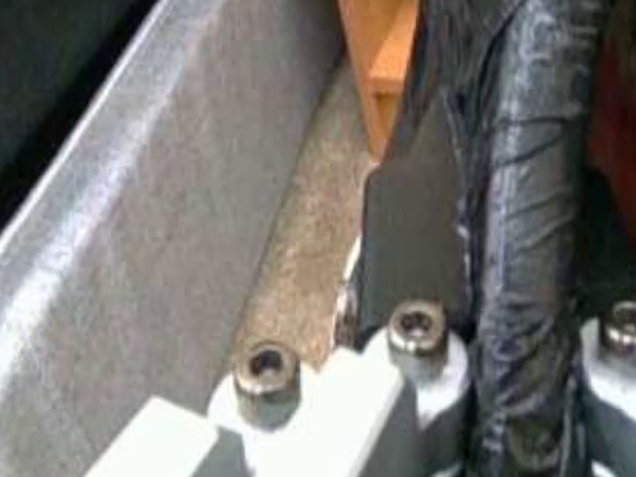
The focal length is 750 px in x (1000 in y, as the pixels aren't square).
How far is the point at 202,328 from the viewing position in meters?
0.55

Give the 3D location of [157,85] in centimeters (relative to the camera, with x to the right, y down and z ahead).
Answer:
(-10.3, -7.6, 50.3)

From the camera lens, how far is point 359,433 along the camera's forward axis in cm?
7.9

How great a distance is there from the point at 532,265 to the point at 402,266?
2.1 cm

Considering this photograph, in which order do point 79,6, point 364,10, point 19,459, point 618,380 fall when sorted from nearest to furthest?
point 618,380, point 19,459, point 79,6, point 364,10

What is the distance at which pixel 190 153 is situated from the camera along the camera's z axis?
522 mm

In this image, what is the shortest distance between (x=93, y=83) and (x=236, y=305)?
163mm

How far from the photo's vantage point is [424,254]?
10.5 centimetres

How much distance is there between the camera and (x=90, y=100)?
51.2 centimetres

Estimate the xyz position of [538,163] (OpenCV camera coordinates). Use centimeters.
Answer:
(2.6, -0.7, 8.8)

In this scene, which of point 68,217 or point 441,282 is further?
point 68,217

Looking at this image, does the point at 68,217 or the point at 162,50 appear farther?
the point at 162,50

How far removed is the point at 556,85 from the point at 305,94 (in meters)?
0.60

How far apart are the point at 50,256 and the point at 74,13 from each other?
0.430 ft

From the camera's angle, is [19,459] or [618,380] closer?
[618,380]

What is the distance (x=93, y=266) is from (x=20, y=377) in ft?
0.20

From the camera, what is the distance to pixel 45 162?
0.48m

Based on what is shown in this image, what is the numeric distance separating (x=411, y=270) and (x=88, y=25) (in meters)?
0.45

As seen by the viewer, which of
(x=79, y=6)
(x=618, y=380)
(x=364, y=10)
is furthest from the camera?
(x=364, y=10)

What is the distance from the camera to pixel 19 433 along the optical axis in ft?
1.31

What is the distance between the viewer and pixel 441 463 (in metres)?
0.09

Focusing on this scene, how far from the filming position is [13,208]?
1.513 feet

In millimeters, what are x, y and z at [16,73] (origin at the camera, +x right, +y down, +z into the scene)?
(-173, -73, 455)
